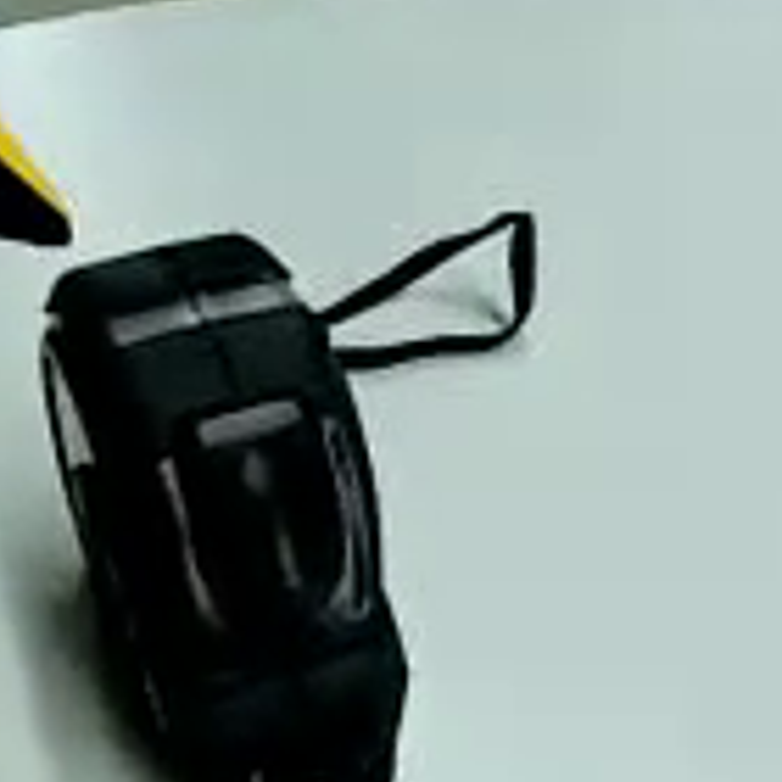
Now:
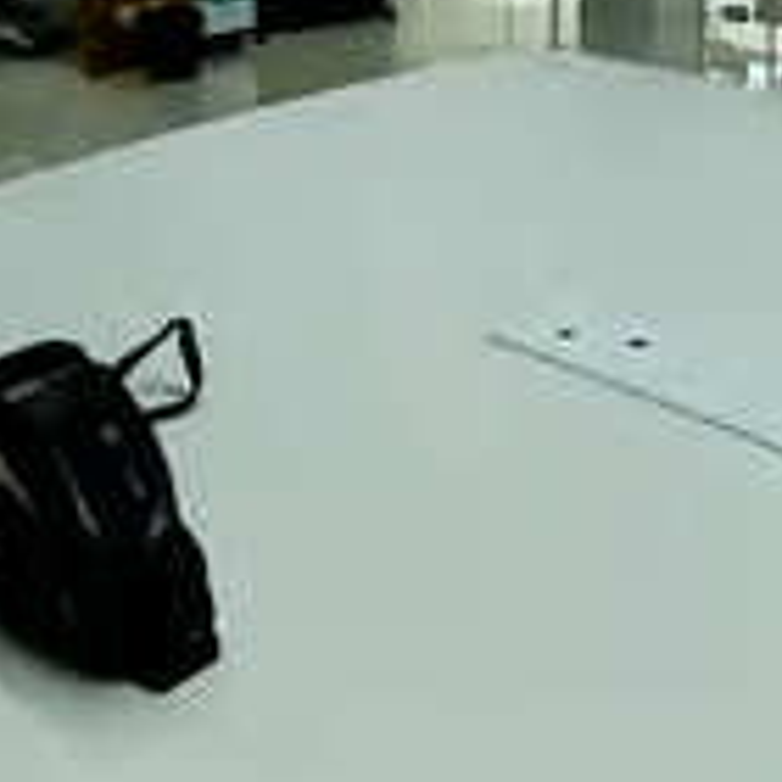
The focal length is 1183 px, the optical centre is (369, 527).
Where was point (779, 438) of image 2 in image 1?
out of view
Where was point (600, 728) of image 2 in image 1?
out of view
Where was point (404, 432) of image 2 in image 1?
out of view
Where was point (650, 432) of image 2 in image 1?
out of view
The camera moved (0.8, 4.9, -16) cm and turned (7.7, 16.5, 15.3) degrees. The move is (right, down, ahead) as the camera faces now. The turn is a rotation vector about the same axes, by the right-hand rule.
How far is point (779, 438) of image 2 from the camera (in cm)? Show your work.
In image 1: out of view, so can't triangulate
Depth by eye ~ 46.0 cm
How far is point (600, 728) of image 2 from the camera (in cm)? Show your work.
In image 1: out of view, so can't triangulate
Depth by eye ~ 32.6 cm
